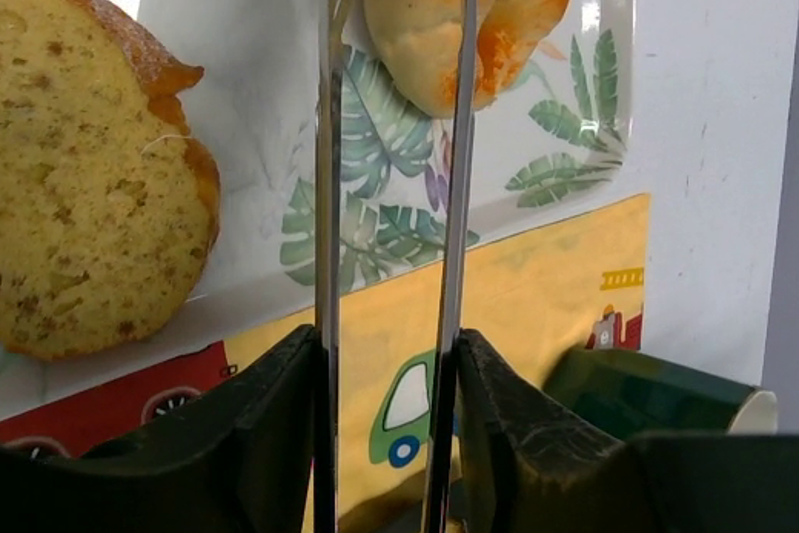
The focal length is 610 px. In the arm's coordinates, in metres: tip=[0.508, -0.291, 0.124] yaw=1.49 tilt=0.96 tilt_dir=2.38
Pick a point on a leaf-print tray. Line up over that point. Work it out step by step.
Leaf-print tray: pixel (552, 143)
Where the gripper would land: (219, 280)
Offset right in the picture ≈ 0.191 m
Offset up in the picture ≈ 0.052 m
Picture right, in the arm's axes = (cos(yaw), sin(yaw)) = (cos(1.49), sin(1.49)) = (0.081, 0.997)
Picture up, in the arm's axes = (-sin(yaw), cos(yaw)) = (-0.997, 0.081)
Move = offset right × picture right + offset up × picture up = 0.191 × (0.081, 0.997) + 0.052 × (-0.997, 0.081) = (-0.036, 0.195) m
Goal = tip + move = (0.508, -0.291) + (-0.036, 0.195) = (0.472, -0.096) m
Distance to move = √((-0.036)² + 0.195²) = 0.198 m
Lined up already (within 0.02 m)? 0.198 ≥ 0.02, so no
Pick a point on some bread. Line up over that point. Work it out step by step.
Bread: pixel (74, 189)
Where the gripper would land: (219, 280)
Offset right in the picture ≈ -0.050 m
Offset up in the picture ≈ 0.036 m
Picture right, in the arm's axes = (cos(yaw), sin(yaw)) = (cos(1.49), sin(1.49)) = (0.081, 0.997)
Picture up, in the arm's axes = (-sin(yaw), cos(yaw)) = (-0.997, 0.081)
Move = offset right × picture right + offset up × picture up = -0.050 × (0.081, 0.997) + 0.036 × (-0.997, 0.081) = (-0.040, -0.047) m
Goal = tip + move = (0.508, -0.291) + (-0.040, -0.047) = (0.468, -0.338) m
Distance to move = √((-0.040)² + (-0.047)²) = 0.062 m
Lined up already (within 0.02 m)? 0.062 ≥ 0.02, so no
